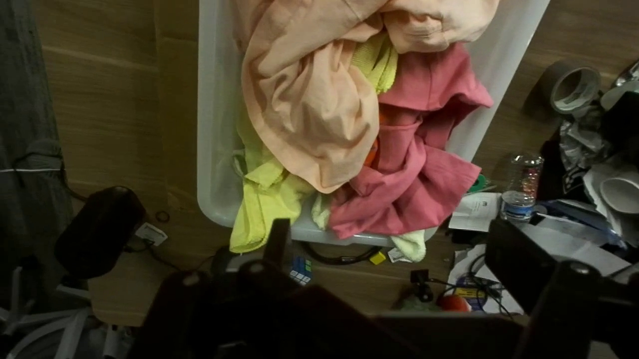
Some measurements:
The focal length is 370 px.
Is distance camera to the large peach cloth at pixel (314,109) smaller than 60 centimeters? yes
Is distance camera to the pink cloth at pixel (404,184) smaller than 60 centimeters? yes
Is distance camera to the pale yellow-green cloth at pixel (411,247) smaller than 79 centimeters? yes
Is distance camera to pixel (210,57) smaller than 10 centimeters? no
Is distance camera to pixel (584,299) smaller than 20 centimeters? yes
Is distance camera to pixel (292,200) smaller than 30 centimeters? no
